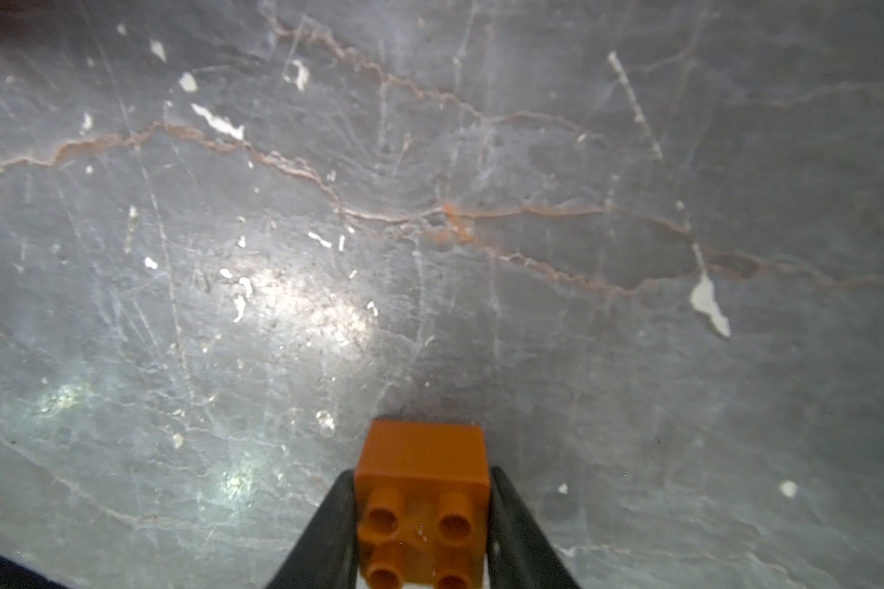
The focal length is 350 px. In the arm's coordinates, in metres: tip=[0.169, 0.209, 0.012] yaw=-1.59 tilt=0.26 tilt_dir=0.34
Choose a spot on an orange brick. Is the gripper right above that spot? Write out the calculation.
Orange brick: at (420, 457)
Spot straight below the gripper: (423, 485)
Gap right in the picture ≈ 0.001 m
Gap up in the picture ≈ 0.014 m
Picture right, in the arm's axes = (cos(yaw), sin(yaw)) = (cos(-1.59), sin(-1.59)) = (-0.019, -1.000)
Picture up, in the arm's axes = (-sin(yaw), cos(yaw)) = (1.000, -0.019)
Move = gap right × picture right + gap up × picture up = 0.001 × (-0.019, -1.000) + 0.014 × (1.000, -0.019) = (0.014, -0.001) m
Goal = tip + move = (0.169, 0.209) + (0.014, -0.001) = (0.183, 0.208) m
Distance to move = √(0.014² + (-0.001)²) = 0.014 m
Lined up (within 0.02 m)? 0.014 < 0.02, so yes
